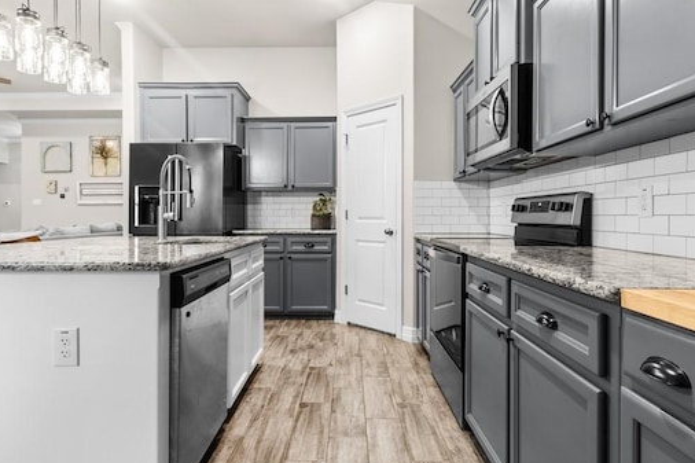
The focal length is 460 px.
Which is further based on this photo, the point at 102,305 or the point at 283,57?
the point at 283,57

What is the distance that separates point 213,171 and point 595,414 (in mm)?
4132

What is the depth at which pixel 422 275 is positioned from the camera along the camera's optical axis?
3.61m

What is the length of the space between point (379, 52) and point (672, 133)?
3.03m

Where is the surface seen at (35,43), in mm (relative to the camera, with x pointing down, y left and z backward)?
(-990, 1644, -2326)

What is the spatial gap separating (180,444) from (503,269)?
1307 mm

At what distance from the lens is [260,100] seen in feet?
18.1

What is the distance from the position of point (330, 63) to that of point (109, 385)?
4.83 metres

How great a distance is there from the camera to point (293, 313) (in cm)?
483

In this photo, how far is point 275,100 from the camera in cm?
550

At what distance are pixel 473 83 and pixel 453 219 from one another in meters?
1.24

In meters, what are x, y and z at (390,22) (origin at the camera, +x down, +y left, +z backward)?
(-1.93, -0.39, -4.19)

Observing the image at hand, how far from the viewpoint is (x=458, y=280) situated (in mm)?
2293

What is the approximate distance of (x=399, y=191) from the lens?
4.11 meters

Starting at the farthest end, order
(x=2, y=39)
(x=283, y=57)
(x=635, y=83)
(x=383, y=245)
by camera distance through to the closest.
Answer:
(x=283, y=57) → (x=383, y=245) → (x=2, y=39) → (x=635, y=83)

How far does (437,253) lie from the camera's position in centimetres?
278

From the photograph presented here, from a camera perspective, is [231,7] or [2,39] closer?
[2,39]

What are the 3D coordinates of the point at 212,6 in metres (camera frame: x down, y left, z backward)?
(-2.20, 1.32, -4.37)

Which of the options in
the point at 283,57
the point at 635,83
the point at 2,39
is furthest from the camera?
the point at 283,57

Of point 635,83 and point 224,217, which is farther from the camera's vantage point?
point 224,217

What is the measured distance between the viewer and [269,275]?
4855 mm

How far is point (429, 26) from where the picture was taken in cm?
414

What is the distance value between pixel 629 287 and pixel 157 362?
1338 millimetres
